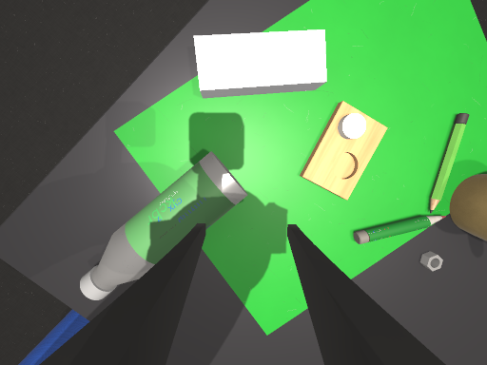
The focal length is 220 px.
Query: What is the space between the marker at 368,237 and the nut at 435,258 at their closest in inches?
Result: 1.6 in.
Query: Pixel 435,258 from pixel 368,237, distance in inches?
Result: 4.0 in.
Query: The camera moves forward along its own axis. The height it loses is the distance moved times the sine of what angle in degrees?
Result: 81 deg.
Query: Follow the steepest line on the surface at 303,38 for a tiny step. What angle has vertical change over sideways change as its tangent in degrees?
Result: 0 deg.
